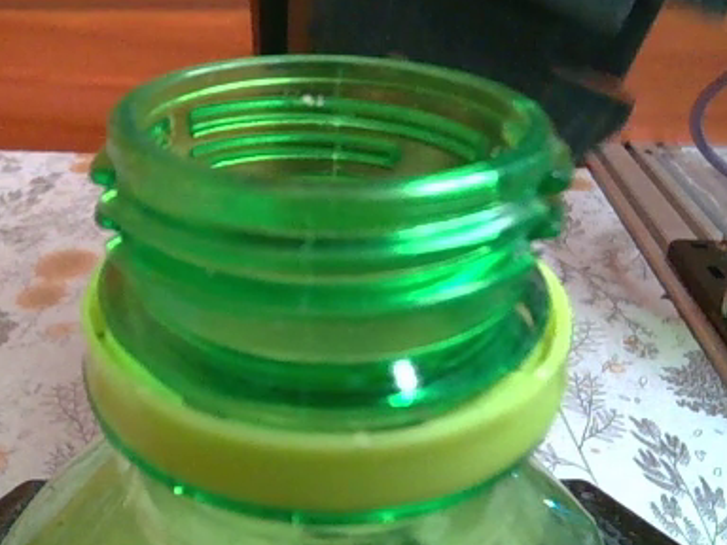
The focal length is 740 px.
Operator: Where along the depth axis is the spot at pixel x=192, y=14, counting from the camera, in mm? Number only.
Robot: 632
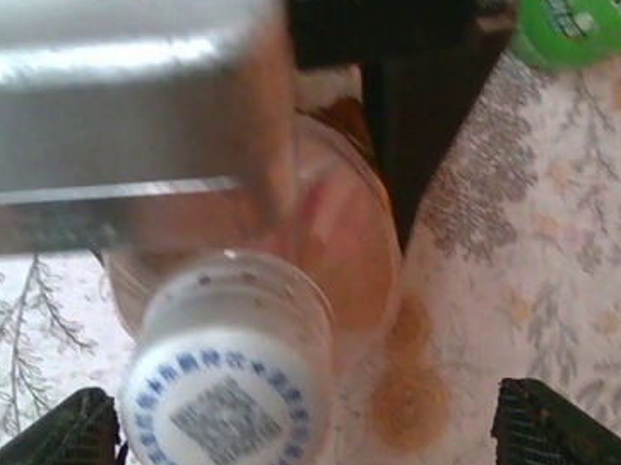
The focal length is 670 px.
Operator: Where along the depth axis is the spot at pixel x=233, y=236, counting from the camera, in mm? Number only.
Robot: 63
